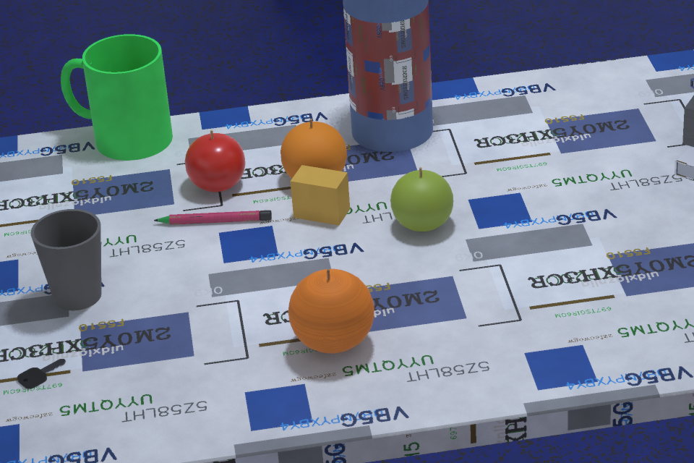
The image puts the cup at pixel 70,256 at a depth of 174cm.
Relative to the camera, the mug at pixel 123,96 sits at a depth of 196cm.
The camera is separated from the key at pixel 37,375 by 171cm.
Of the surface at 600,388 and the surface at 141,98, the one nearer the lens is the surface at 600,388.
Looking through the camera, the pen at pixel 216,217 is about 189cm away.
